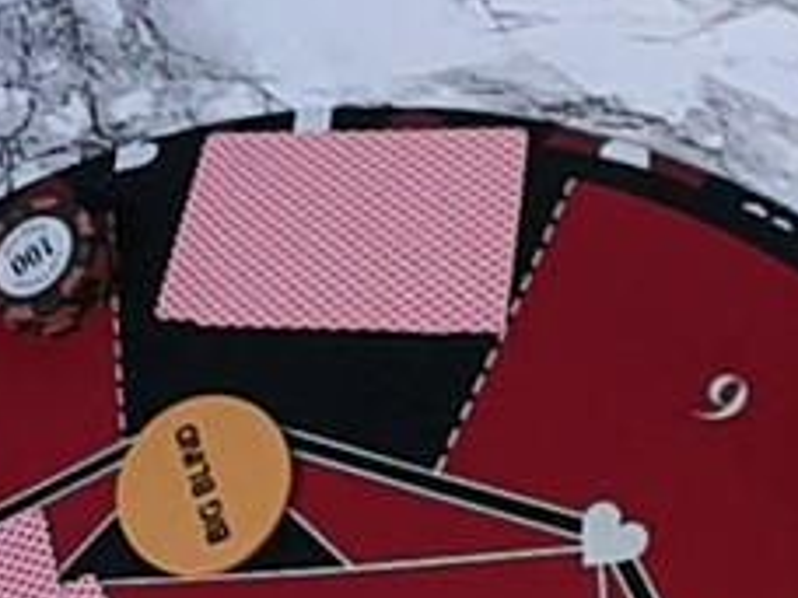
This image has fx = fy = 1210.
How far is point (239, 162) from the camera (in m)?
0.360
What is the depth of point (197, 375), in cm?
32.9
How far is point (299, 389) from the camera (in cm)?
31.7
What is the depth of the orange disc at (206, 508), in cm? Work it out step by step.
True size: about 4.8 cm
Edges: (206, 396), (206, 575)
Apparent size = 575 - 396 = 179 px
Depth = focal length * true size / apparent size = 1210 * 4.8 / 179 = 32.4 cm
